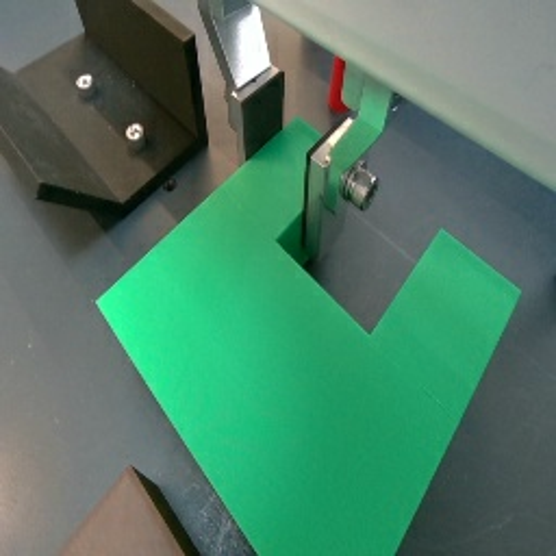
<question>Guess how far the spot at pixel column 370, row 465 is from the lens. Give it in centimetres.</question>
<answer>9.4 centimetres</answer>
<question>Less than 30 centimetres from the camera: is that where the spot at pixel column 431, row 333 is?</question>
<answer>Yes</answer>
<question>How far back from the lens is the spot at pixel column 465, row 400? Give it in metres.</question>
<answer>0.101 metres</answer>
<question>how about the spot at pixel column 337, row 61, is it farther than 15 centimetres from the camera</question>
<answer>Yes</answer>
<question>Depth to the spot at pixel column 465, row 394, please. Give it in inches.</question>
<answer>4.0 inches</answer>
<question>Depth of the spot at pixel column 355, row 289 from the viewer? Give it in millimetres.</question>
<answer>158 millimetres</answer>
